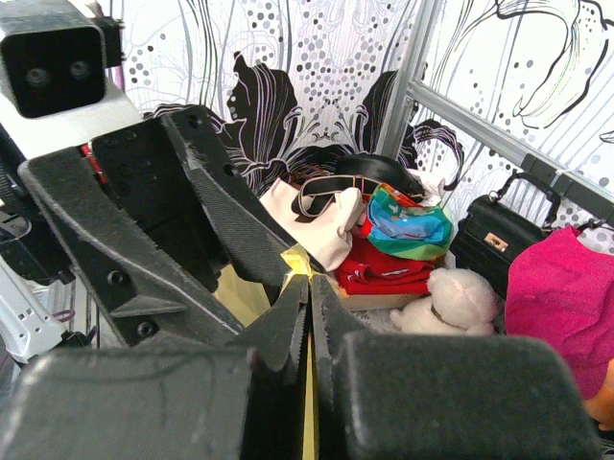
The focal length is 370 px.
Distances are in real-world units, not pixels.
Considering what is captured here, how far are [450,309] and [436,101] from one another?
0.447m

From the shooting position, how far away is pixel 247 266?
0.546 feet

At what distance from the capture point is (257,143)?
0.855m

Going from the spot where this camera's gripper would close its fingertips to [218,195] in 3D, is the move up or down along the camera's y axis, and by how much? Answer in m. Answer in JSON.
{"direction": "up", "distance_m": 0.035}

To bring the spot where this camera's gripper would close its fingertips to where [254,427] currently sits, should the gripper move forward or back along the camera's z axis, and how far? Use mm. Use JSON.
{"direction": "back", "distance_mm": 110}

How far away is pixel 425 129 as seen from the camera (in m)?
0.873

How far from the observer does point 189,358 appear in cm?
3.4

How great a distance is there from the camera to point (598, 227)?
51.5 cm

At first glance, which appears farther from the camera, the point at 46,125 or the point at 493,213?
the point at 493,213

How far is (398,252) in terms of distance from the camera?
2.629 feet

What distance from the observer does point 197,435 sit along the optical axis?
3.0 centimetres

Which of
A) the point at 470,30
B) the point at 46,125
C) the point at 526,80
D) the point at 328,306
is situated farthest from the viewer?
the point at 470,30

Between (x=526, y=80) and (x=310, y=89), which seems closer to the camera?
(x=526, y=80)

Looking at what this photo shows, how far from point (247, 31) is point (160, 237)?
2.140 feet

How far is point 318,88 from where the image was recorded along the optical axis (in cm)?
82.3

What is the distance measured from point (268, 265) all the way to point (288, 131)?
750 mm

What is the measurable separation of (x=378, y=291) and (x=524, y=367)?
0.734 meters

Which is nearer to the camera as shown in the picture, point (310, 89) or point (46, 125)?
point (46, 125)

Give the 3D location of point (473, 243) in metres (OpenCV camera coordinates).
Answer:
(0.308, 0.016, 0.695)

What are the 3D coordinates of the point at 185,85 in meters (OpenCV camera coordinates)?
(-0.235, -0.287, 0.710)

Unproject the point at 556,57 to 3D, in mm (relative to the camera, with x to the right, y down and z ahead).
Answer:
(391, -280, 580)

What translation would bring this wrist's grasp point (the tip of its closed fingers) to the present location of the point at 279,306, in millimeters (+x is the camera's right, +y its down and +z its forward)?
(-8, 2, -43)

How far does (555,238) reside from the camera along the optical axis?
51.4 centimetres

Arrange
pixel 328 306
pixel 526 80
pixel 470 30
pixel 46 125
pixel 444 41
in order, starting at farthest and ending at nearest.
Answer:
pixel 444 41 > pixel 470 30 > pixel 526 80 > pixel 46 125 > pixel 328 306

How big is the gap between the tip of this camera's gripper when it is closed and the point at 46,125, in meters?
0.124

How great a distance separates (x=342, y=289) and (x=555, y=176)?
16.45 inches

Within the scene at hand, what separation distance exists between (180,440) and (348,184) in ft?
2.662
